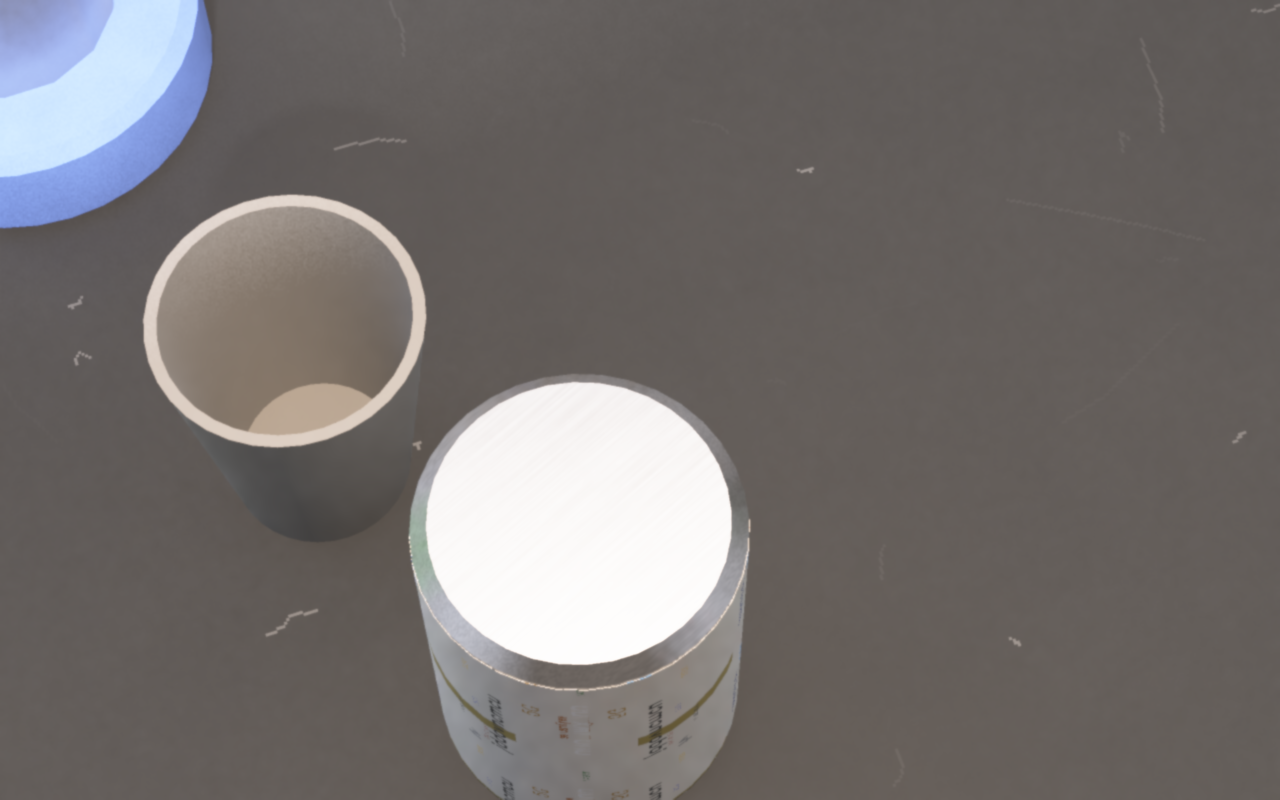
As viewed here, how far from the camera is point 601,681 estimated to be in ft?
1.965

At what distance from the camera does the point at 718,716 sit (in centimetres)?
67.0

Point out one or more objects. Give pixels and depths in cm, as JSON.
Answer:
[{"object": "can", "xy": [583, 589], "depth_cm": 60.4}]

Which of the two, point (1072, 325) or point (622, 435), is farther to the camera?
point (1072, 325)

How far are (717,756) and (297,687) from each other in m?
0.107

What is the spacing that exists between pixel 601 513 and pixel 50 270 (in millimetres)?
221

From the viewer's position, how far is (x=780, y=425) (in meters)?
0.741

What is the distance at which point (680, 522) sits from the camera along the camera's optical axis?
61.1 cm

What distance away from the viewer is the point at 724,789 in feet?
2.295

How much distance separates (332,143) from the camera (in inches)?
30.64

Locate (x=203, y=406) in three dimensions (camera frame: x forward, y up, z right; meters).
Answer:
(0.698, -0.002, -0.108)

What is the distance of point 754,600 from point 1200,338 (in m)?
0.141

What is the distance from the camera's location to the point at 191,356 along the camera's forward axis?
690 mm

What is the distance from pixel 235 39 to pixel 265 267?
0.121 meters

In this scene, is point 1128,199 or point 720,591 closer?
point 720,591

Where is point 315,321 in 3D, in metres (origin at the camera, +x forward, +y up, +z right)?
(0.718, 0.020, -0.082)

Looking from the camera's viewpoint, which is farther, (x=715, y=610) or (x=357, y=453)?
(x=357, y=453)

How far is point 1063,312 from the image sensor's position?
755 millimetres
